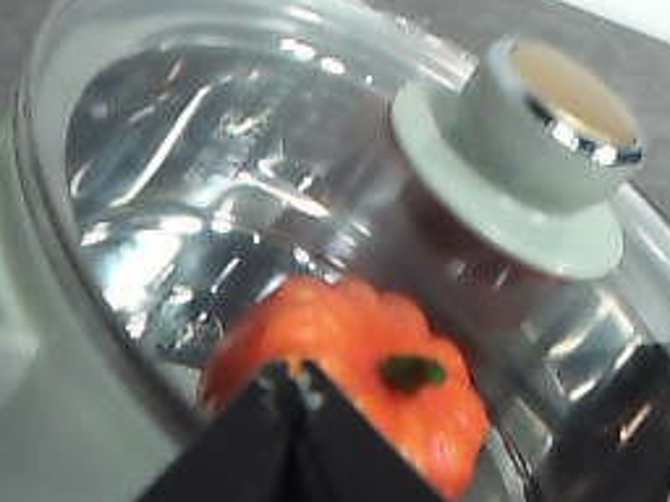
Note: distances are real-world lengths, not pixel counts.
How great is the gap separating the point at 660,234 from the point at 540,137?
14.1 cm

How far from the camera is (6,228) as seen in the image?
9.94 inches

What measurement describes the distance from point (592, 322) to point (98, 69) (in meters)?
0.189

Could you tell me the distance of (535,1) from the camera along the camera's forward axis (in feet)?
3.277

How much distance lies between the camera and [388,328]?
33.4 cm

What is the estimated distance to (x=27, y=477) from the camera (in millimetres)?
247

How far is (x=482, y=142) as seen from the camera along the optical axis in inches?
11.22

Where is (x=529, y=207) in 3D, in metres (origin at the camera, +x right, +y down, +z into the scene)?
(0.047, -0.010, 0.287)

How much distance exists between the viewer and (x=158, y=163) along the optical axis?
37.4 cm

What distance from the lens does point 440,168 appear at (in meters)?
0.285

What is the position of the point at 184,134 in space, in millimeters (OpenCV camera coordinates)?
(-48, -37, 376)

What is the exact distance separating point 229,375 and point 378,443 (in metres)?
0.216

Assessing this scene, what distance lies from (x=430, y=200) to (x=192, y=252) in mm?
140

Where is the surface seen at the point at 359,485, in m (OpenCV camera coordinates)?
(0.002, 0.019, 0.100)

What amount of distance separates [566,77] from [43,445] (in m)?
0.152

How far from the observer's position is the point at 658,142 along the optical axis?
89.3cm

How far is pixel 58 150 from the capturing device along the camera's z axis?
0.271 m
